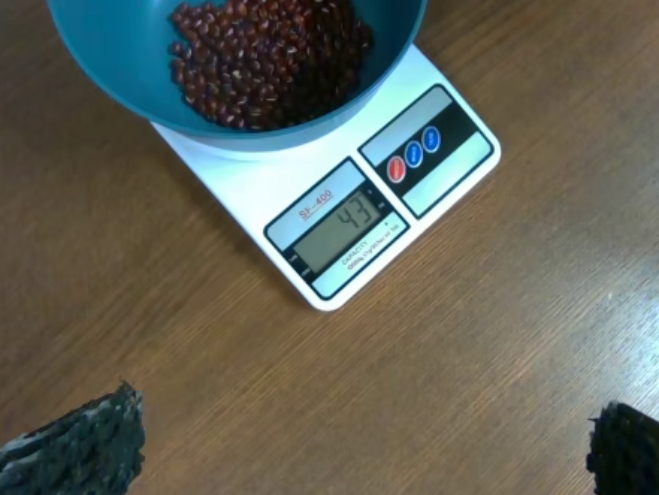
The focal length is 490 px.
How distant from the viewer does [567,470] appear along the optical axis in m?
0.28

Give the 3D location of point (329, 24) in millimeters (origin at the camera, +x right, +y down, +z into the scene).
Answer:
(0, -128, 281)

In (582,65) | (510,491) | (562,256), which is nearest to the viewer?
(510,491)

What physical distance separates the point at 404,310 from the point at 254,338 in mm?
92

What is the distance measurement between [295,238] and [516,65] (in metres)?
0.19

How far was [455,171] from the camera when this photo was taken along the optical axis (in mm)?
293

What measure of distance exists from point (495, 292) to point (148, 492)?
0.771 feet

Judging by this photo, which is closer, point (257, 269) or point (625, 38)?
point (257, 269)

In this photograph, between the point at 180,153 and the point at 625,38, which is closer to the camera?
the point at 180,153

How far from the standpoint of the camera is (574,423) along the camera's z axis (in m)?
0.28

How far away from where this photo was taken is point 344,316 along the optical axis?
29.7cm

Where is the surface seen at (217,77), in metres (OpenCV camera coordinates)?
(-0.062, -0.095, 0.278)

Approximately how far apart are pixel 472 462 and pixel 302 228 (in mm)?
172

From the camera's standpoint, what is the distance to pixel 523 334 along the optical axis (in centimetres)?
29.2

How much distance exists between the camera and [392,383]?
0.949ft

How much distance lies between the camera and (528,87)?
0.32m

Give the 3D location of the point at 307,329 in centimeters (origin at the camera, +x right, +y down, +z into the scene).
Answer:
(-1.3, 5.0, 29.6)

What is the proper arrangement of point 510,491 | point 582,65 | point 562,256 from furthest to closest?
point 582,65 → point 562,256 → point 510,491

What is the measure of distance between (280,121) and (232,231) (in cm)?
7.6

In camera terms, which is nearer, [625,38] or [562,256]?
[562,256]

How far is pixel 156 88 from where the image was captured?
0.27 metres

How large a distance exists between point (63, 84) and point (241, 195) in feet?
0.48

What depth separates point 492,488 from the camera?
0.911 ft
